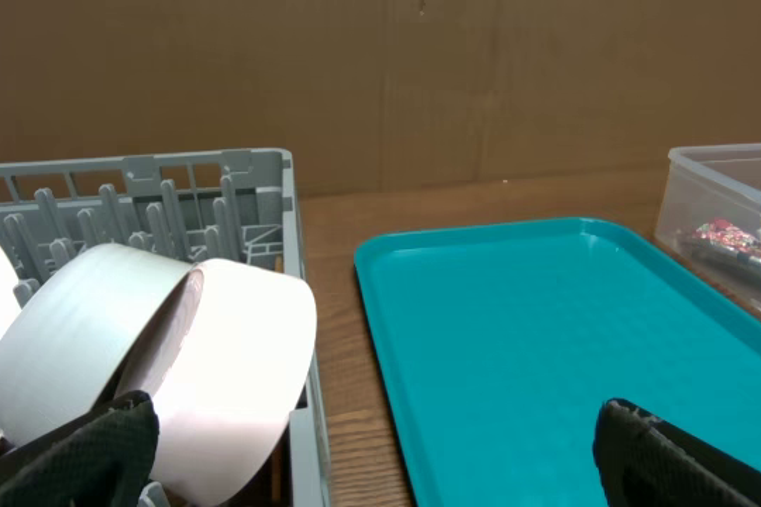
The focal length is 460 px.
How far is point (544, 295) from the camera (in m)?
0.412
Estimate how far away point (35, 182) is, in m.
0.446
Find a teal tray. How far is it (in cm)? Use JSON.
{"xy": [540, 317], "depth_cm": 38.4}
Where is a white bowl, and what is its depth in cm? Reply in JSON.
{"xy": [217, 364], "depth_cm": 18.4}
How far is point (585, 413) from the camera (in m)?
0.300
